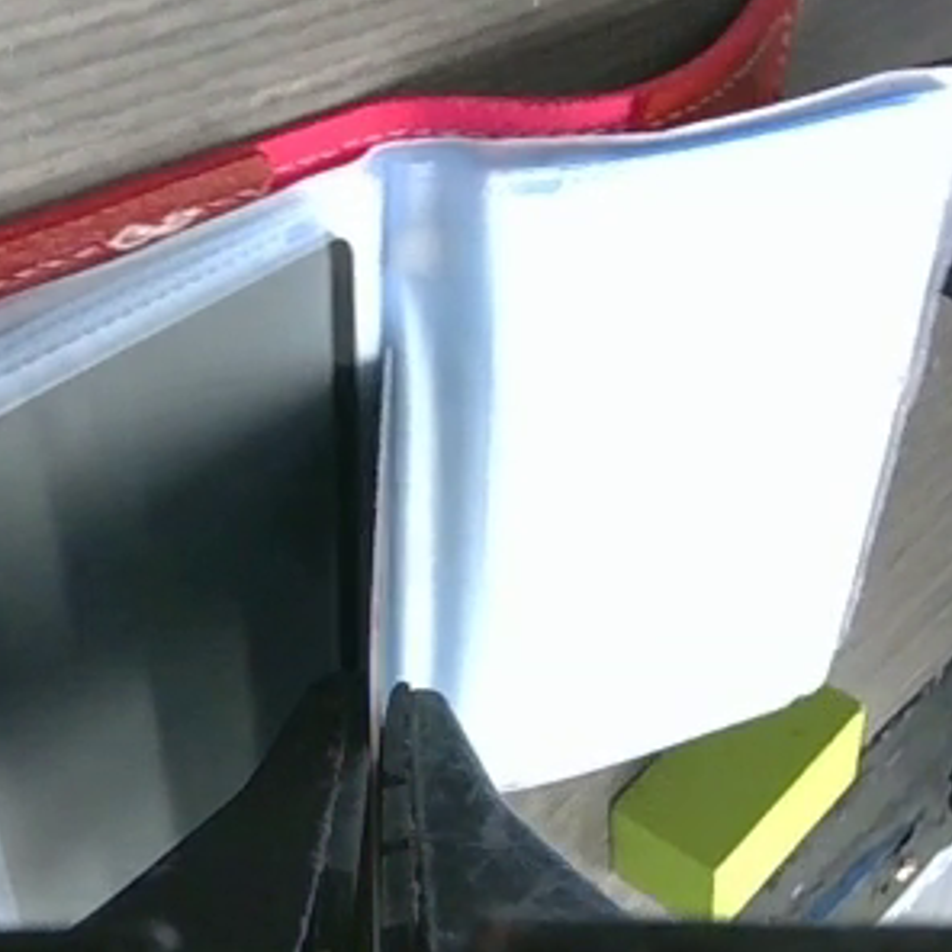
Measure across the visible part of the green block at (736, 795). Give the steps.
Real span ≈ 5.5 cm
Endpoints: (643, 888), (839, 693)
Span in pixels = sqrt((839 - 643)^2 + (888 - 693)^2) = 276 px
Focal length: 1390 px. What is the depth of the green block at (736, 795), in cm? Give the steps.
Depth = focal length * real span / span in pixels = 1390 * 5.5 / 276 = 27.7 cm
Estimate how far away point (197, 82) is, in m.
0.126
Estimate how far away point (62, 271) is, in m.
0.121
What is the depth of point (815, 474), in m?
0.187
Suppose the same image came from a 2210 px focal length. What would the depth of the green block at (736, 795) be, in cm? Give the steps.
Depth = focal length * real span / span in pixels = 2210 * 5.5 / 276 = 44.0 cm
